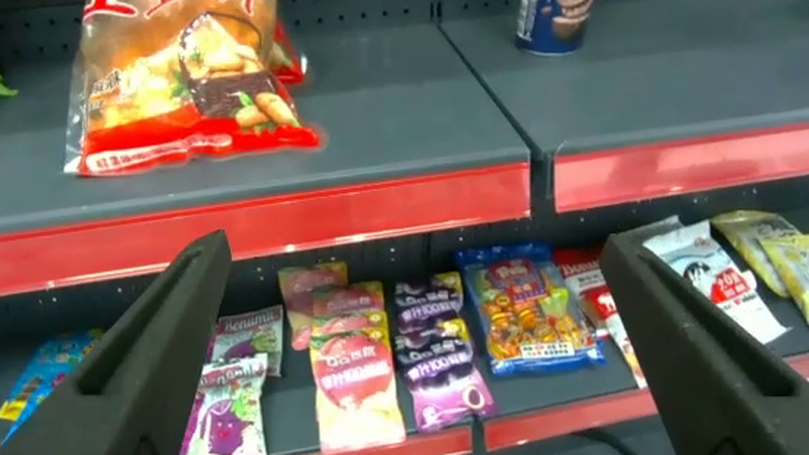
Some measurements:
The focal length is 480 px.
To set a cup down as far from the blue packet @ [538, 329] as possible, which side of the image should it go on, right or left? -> left
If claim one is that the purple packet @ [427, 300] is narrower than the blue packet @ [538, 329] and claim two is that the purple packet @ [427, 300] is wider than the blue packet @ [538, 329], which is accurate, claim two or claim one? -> claim one
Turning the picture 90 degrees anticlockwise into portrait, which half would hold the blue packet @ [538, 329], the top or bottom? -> top
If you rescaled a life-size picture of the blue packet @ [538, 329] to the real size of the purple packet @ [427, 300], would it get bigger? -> no
